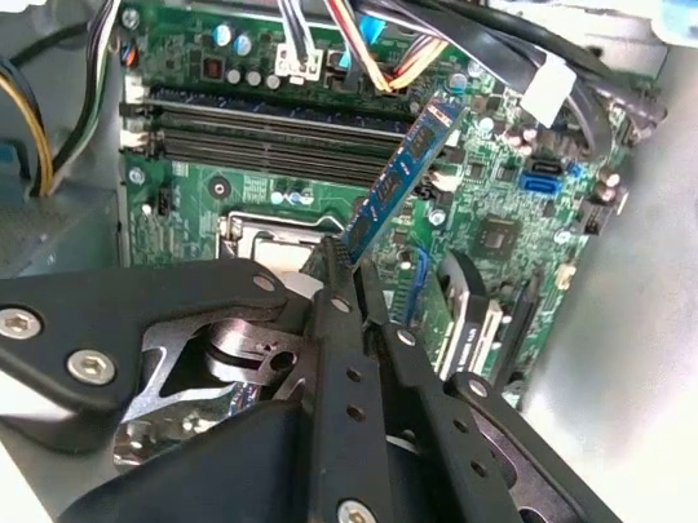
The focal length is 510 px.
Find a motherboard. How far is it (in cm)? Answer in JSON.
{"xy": [255, 151], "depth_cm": 25.0}
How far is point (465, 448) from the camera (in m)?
0.090
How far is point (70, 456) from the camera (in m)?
0.073
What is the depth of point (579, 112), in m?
0.176
